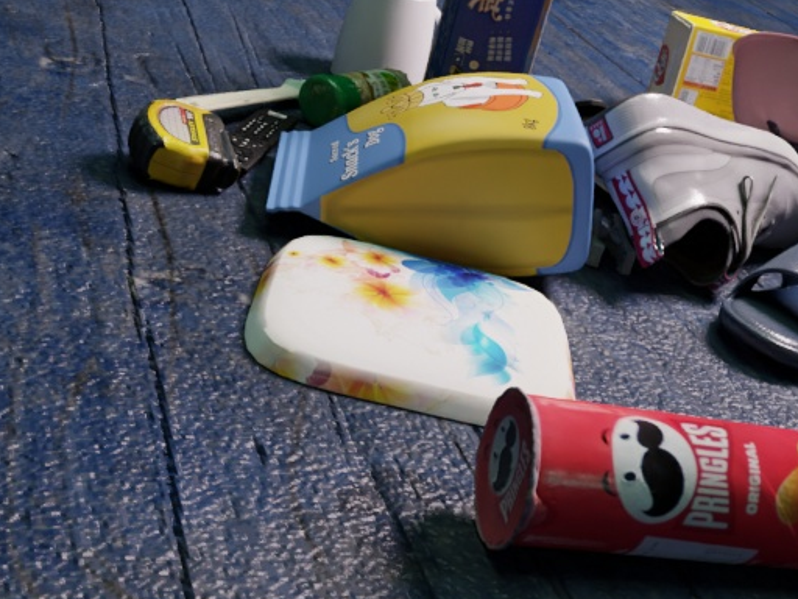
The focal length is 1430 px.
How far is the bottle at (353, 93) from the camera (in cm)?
114.9
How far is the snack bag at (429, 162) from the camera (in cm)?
96.7
